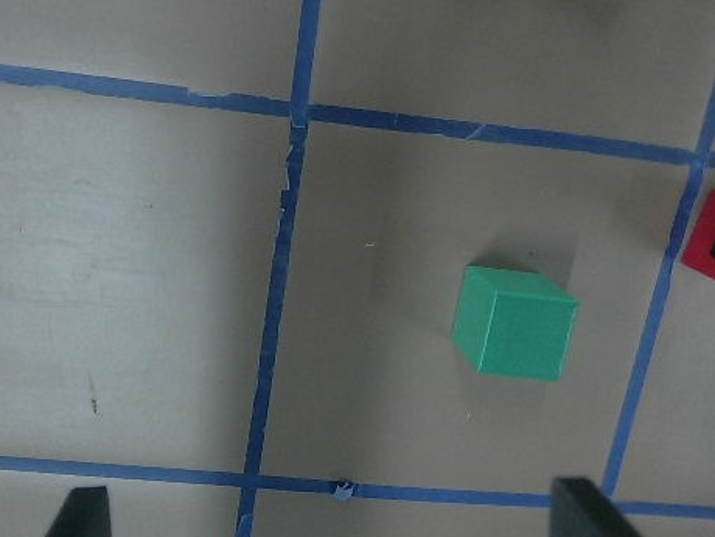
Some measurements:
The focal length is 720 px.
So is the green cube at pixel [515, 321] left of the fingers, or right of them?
right
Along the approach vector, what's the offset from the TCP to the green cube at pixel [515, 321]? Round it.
24 cm
